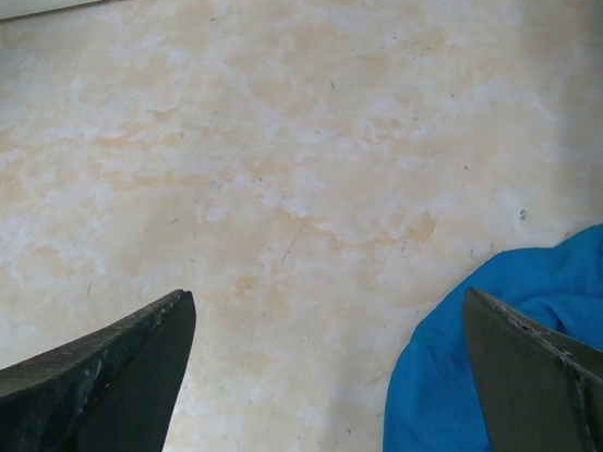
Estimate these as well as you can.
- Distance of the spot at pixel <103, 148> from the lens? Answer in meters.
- The spot at pixel <103, 148> sits about 0.368 meters away.
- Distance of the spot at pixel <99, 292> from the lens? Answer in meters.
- The spot at pixel <99, 292> sits about 0.319 meters away.
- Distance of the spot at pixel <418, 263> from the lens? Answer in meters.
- The spot at pixel <418, 263> sits about 0.267 meters away.
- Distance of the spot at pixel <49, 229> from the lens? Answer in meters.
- The spot at pixel <49, 229> sits about 0.352 meters away.
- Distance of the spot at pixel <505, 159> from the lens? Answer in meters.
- The spot at pixel <505, 159> sits about 0.275 meters away.
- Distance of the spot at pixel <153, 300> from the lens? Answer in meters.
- The spot at pixel <153, 300> sits about 0.306 meters away.
